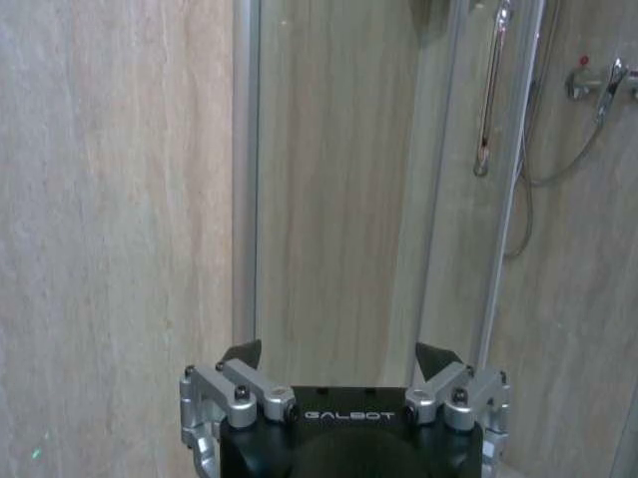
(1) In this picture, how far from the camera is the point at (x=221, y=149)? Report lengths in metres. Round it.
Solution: 0.58m
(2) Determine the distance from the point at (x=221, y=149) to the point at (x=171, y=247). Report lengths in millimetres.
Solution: 155mm
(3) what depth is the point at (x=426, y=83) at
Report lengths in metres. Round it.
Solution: 1.13m
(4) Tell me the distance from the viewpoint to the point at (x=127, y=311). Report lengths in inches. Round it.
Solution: 20in
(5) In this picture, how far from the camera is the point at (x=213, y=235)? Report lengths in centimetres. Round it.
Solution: 59cm
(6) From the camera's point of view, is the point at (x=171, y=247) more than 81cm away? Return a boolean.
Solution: false
